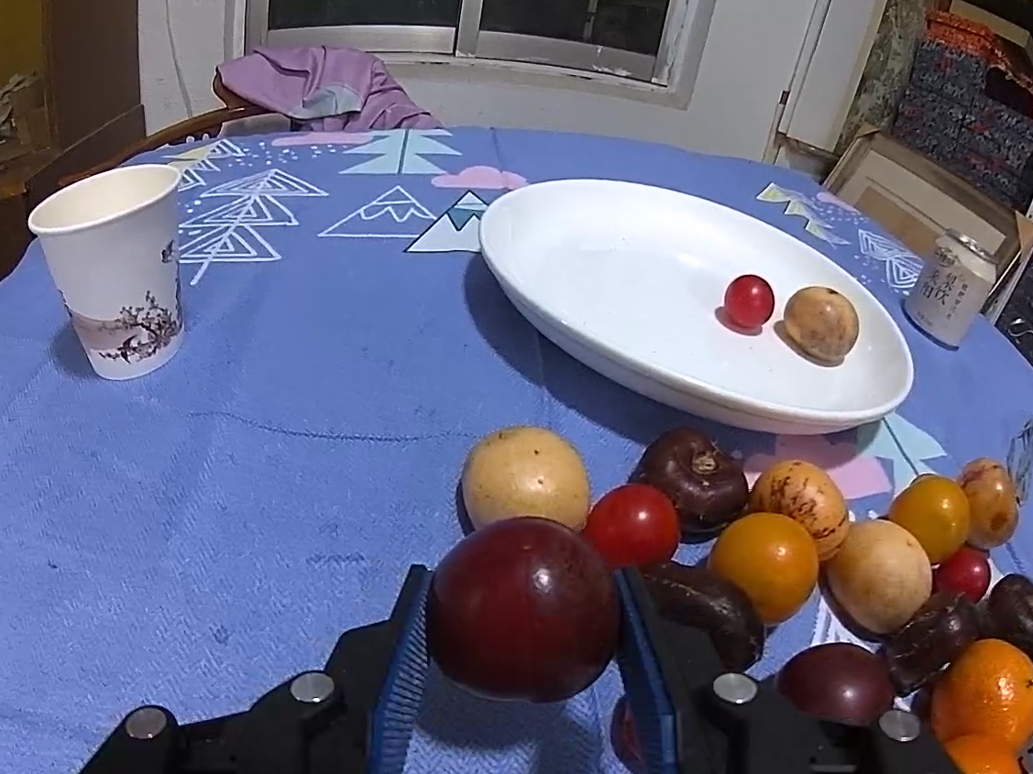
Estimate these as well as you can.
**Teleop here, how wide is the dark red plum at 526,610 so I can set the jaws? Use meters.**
Close to 0.037 meters.

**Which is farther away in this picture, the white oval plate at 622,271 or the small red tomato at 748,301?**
It's the white oval plate.

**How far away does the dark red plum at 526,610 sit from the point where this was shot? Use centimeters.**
I'd say 9.6 centimeters.

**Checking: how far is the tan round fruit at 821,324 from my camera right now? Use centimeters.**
Looks like 27.2 centimeters.

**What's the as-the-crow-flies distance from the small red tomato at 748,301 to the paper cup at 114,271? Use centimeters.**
About 30.6 centimeters apart.

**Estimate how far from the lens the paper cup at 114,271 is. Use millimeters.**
Close to 175 millimeters.

